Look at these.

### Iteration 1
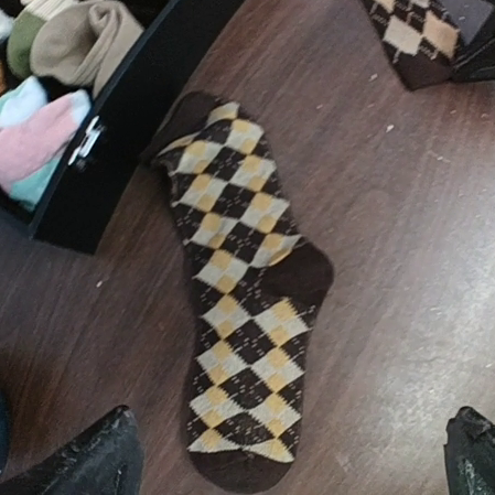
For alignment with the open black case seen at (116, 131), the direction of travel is left.
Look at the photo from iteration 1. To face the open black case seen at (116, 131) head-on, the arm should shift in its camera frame up.

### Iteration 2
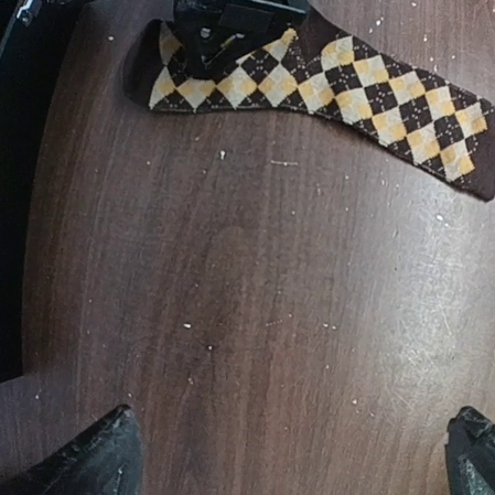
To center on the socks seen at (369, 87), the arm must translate right.
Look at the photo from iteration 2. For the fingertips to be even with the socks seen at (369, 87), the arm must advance 217 mm.
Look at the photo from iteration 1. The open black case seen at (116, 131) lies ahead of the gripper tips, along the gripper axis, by 159 mm.
